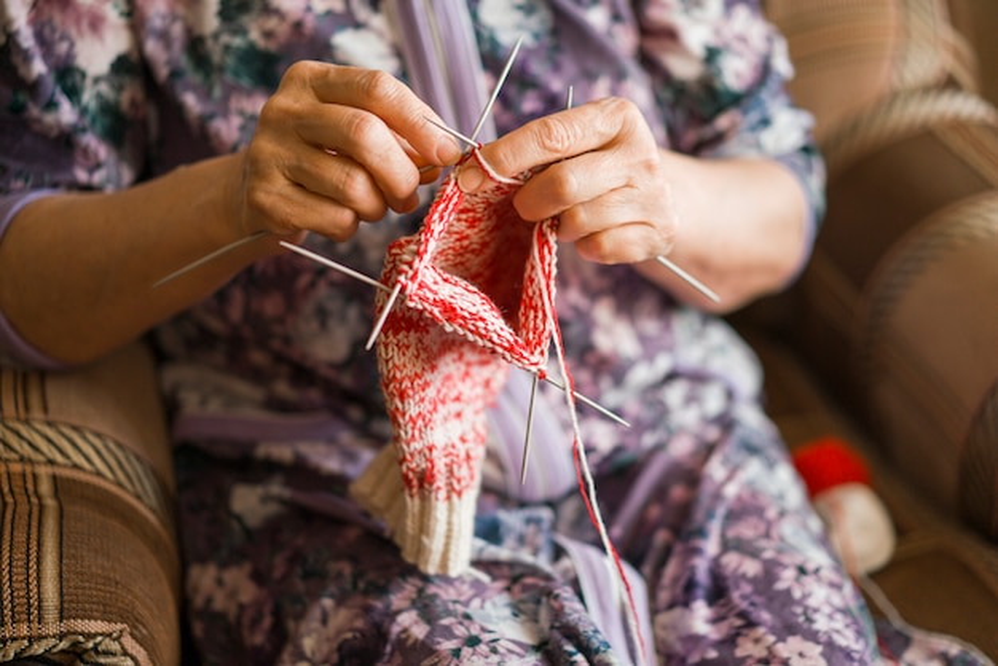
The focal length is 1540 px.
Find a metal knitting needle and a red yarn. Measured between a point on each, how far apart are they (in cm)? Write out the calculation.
Metal knitting needle: at (536, 376), depth ≈ 74.3 cm
Red yarn: at (829, 466), depth ≈ 108.7 cm
Offset across the image ≈ 22.8 cm
Depth offset = 108.7 - 74.3 = 34.4 cm
Distance = √(offset across the image² + depth offset²) = √(22.8² + 34.4²) = 41.3 cm
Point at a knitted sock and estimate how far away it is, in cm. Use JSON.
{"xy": [455, 362], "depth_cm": 79.1}
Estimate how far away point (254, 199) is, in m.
0.76
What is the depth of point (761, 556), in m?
0.88
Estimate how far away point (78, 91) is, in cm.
86.9
